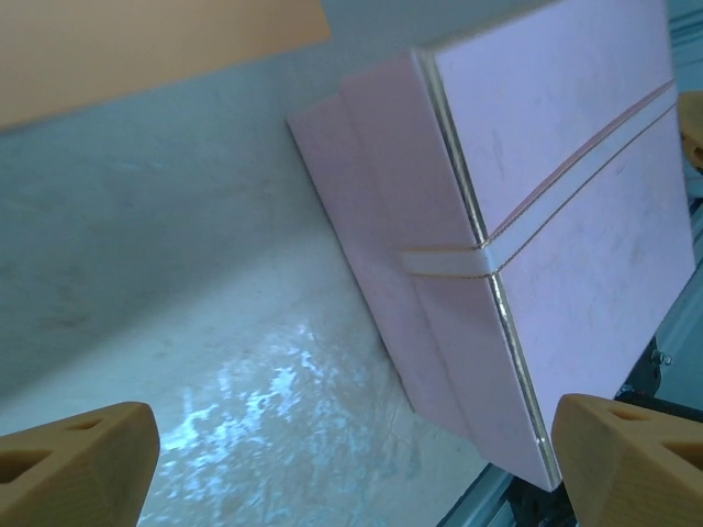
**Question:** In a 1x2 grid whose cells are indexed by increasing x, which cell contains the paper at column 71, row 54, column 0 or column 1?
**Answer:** column 0

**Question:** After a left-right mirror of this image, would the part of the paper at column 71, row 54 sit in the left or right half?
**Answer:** right

